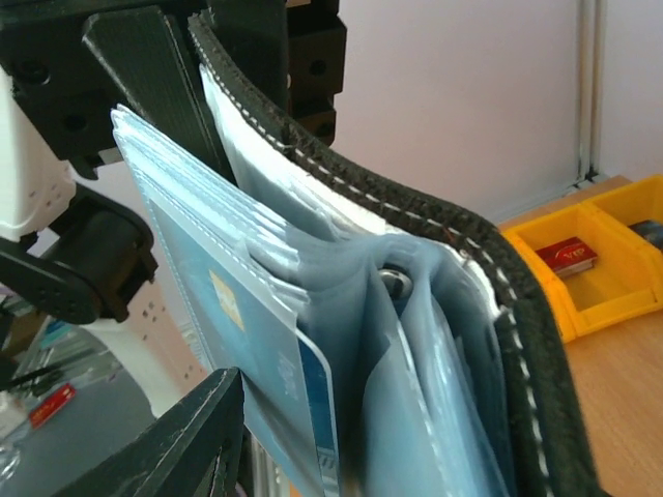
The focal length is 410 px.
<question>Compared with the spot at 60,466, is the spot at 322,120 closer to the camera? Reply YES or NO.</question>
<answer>YES</answer>
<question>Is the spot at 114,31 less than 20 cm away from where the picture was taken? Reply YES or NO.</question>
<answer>YES</answer>
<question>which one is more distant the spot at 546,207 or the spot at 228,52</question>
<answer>spot at 546,207</answer>
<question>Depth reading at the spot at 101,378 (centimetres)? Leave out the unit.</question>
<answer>80.3</answer>
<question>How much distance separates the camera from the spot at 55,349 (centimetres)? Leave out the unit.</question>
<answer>93.7</answer>
